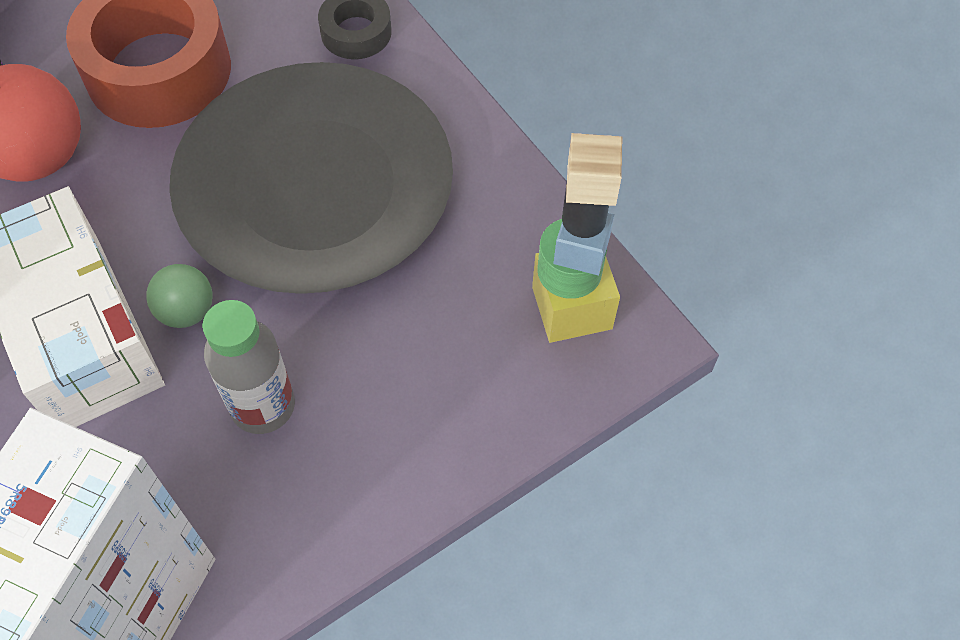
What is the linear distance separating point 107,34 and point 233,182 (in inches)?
6.42

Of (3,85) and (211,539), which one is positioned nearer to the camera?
(211,539)

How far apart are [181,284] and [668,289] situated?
3.240 ft

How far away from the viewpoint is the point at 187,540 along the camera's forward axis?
24.60 inches

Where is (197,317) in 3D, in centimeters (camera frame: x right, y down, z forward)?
(-18.7, -0.2, 73.7)

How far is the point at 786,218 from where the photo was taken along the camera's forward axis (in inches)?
65.16

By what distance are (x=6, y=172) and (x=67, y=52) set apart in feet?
0.478

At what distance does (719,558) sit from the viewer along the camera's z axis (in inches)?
55.51

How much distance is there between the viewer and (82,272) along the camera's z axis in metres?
0.701

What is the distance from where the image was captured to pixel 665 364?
747 millimetres

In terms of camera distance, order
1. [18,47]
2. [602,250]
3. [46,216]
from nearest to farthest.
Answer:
[602,250], [46,216], [18,47]

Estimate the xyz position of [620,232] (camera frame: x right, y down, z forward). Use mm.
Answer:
(207, -129, 1642)

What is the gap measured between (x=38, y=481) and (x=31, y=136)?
0.327 m

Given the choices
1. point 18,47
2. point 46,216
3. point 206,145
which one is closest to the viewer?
point 46,216

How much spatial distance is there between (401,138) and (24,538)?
41.9 cm

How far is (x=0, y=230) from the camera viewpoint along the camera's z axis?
2.348ft

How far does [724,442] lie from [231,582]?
94.0 centimetres

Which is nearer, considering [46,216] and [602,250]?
[602,250]

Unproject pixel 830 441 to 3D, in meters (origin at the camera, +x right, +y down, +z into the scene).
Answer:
(0.469, 0.162, 1.487)

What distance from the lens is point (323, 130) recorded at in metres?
0.833

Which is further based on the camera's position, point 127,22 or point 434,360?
point 127,22

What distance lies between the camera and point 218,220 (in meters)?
0.786

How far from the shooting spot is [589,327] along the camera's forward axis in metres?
0.748
